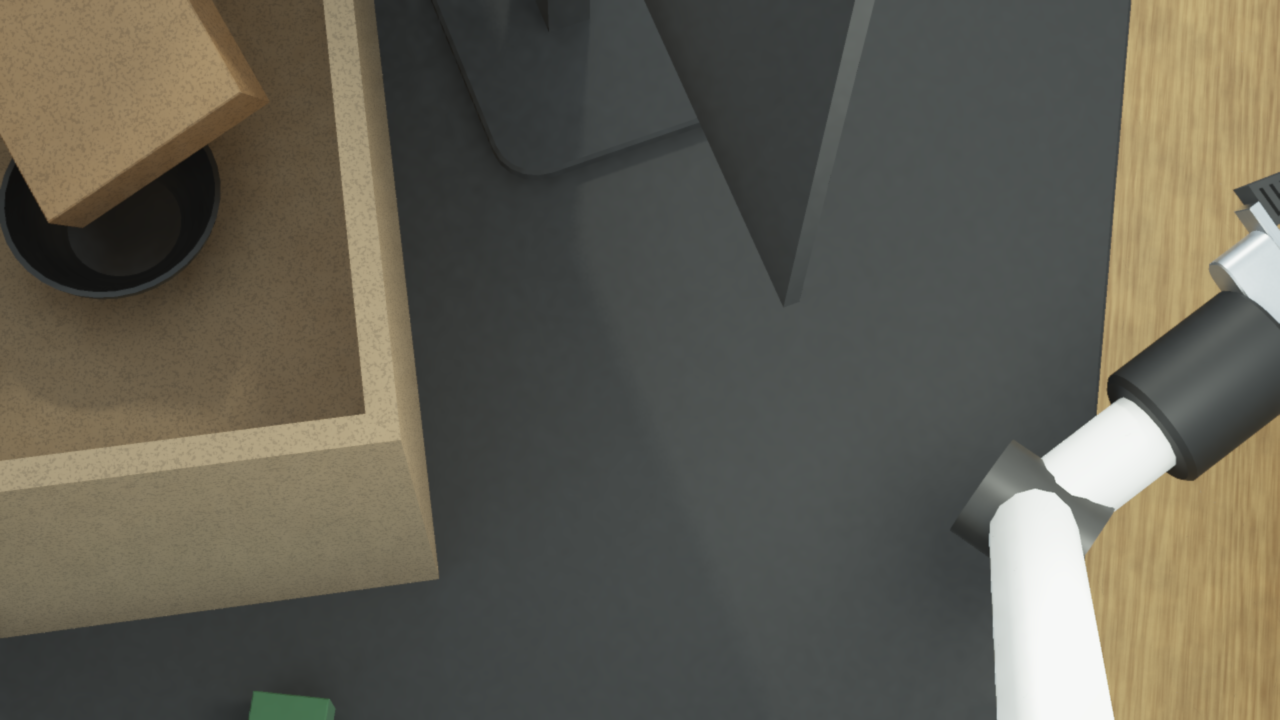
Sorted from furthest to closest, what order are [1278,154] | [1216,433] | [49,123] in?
[1278,154] → [49,123] → [1216,433]

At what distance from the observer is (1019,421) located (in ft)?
3.465

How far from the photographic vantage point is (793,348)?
3.505 feet

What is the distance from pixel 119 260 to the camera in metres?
1.070

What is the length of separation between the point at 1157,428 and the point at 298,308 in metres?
0.452

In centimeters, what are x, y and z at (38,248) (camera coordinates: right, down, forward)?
(-32.0, -5.9, 105.6)

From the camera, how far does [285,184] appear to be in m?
1.093

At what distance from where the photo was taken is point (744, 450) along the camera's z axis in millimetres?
1047

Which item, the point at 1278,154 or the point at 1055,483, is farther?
the point at 1278,154

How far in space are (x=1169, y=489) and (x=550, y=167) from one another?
1.141m

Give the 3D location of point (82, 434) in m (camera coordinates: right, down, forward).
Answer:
(-0.292, 0.039, 1.038)

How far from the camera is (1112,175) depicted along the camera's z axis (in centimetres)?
111.1

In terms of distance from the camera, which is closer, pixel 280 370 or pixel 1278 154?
pixel 280 370

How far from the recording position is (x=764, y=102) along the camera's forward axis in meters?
0.834

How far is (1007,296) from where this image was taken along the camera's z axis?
3.551 feet

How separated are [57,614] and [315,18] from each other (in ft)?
1.213

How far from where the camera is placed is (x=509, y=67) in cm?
111.5

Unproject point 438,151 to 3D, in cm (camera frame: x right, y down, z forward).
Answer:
(-11.2, -11.6, 110.6)

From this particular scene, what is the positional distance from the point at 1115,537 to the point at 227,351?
120.5 cm

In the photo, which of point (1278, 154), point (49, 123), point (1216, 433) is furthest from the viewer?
point (1278, 154)

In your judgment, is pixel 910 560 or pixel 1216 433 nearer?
pixel 1216 433

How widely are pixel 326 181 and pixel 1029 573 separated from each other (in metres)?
0.476

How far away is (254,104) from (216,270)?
104mm
